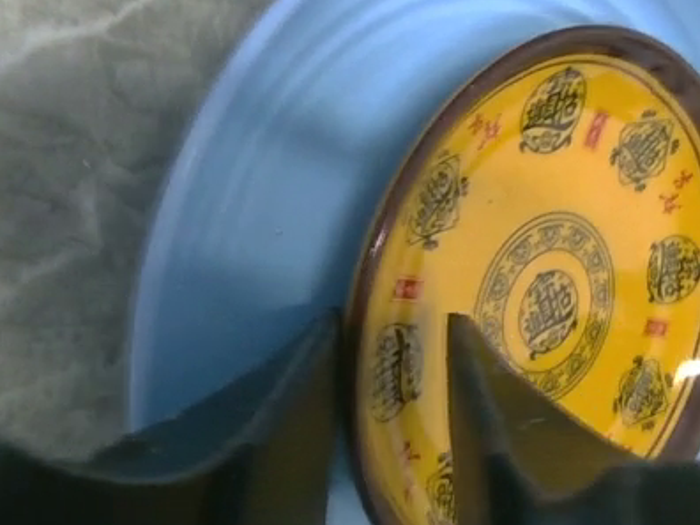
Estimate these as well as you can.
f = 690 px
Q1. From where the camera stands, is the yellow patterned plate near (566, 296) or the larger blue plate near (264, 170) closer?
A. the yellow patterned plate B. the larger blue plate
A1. B.

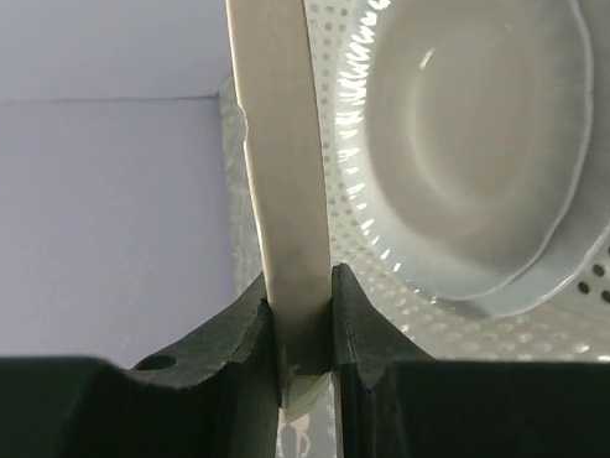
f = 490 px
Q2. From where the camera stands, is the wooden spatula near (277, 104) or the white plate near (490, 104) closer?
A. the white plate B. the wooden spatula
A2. B.

